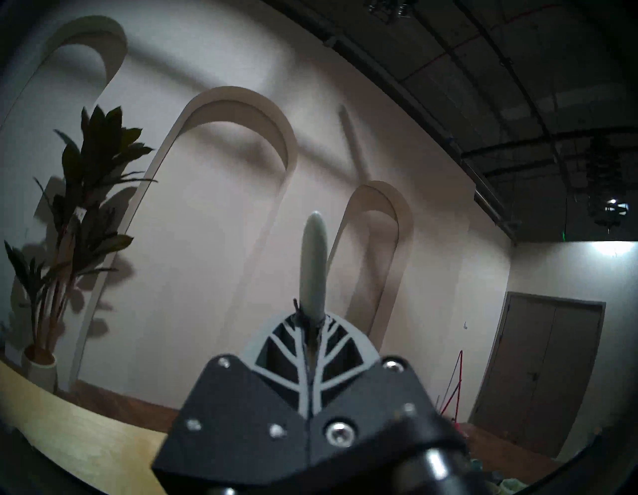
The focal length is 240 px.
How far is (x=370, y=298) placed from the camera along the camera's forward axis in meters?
2.241

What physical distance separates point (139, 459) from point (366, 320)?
2.121 metres

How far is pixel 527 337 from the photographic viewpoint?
3064 millimetres

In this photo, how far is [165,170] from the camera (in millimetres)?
1487

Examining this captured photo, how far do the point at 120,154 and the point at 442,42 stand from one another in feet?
13.442

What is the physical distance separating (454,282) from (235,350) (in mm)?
2331

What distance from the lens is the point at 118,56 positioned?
1.282 metres

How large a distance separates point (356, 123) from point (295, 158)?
661 millimetres

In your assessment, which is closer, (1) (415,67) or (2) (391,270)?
(2) (391,270)

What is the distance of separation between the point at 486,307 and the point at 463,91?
344.5 cm

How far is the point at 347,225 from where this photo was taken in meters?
2.142

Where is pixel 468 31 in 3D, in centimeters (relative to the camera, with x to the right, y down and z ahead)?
(207.7, -286.1, 251.1)

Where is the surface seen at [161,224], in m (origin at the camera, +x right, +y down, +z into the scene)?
(-0.975, -0.136, 1.476)

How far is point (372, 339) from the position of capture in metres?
2.154

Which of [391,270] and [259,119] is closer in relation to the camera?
[259,119]

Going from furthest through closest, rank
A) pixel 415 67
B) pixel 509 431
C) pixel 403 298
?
pixel 415 67, pixel 509 431, pixel 403 298

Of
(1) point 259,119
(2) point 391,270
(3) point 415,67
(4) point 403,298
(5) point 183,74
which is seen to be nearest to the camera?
(5) point 183,74

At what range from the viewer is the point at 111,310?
1.324 metres

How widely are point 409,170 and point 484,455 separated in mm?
3151

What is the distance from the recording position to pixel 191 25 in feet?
4.416

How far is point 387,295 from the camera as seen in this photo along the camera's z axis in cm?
222.7

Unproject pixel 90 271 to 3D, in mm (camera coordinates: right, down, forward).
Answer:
(-1145, 133, 1072)

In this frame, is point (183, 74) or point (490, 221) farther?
point (490, 221)
